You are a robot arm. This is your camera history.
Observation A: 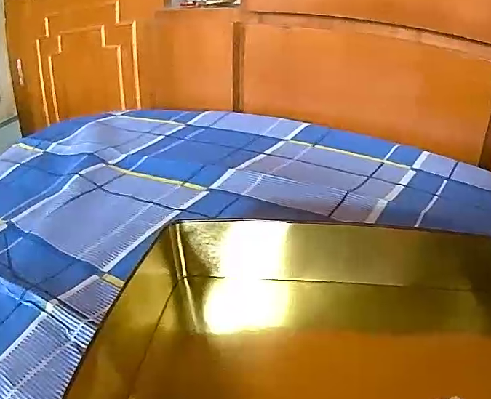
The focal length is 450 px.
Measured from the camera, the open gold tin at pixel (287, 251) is 321 mm away.
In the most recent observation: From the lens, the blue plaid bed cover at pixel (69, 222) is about 442 mm away.
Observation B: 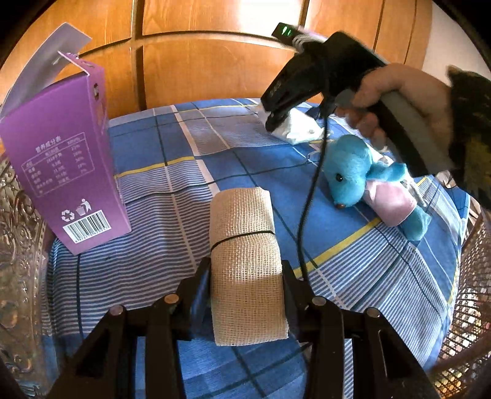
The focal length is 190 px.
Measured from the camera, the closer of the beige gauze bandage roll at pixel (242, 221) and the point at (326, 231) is the beige gauze bandage roll at pixel (242, 221).
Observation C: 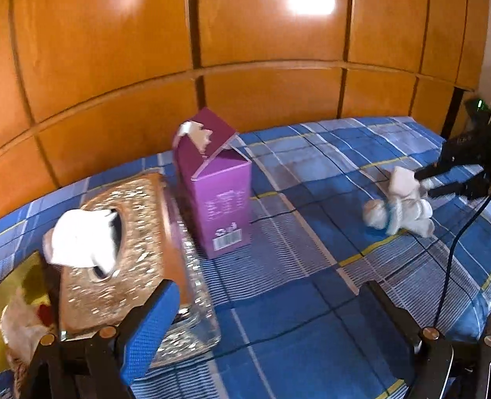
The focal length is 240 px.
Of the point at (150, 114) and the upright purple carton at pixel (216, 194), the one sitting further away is the point at (150, 114).
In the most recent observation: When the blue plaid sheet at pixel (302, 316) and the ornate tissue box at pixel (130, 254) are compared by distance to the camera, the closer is the ornate tissue box.
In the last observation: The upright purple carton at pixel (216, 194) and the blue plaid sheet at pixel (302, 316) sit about 147 mm from each other.
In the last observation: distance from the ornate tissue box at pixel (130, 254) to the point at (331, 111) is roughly 612 mm
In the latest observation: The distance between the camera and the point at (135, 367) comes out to 61 mm.
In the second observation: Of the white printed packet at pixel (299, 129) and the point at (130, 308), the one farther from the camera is the white printed packet at pixel (299, 129).
